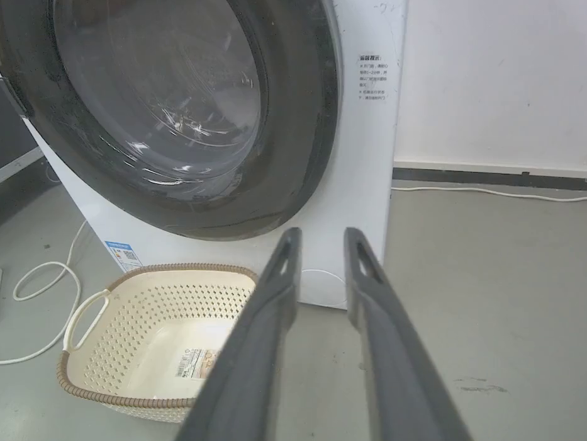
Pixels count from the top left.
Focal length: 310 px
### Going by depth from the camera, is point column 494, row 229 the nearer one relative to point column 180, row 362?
No.

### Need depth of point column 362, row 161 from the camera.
Approximately 15.4 inches.

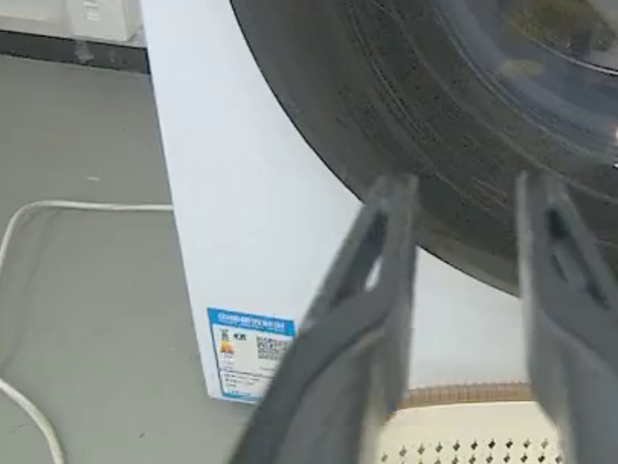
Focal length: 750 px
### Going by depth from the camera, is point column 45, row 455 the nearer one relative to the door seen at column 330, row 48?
No.

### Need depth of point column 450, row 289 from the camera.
Approximately 20.5 inches.

